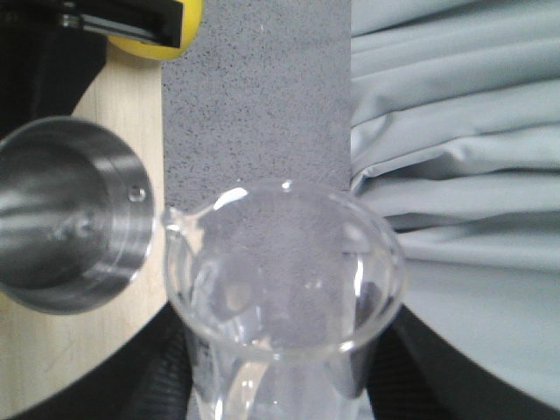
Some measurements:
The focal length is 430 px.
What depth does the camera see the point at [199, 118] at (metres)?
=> I'd say 0.339 metres.
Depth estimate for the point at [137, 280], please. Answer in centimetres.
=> I'd say 27.2 centimetres.
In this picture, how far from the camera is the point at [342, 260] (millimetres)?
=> The camera is 120 millimetres from the point at [342, 260].
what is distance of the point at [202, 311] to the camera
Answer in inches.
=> Depth: 4.0 inches.
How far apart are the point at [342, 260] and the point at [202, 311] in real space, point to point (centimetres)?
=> Roughly 4.1 centimetres.
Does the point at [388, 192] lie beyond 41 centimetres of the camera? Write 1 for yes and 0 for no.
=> 1
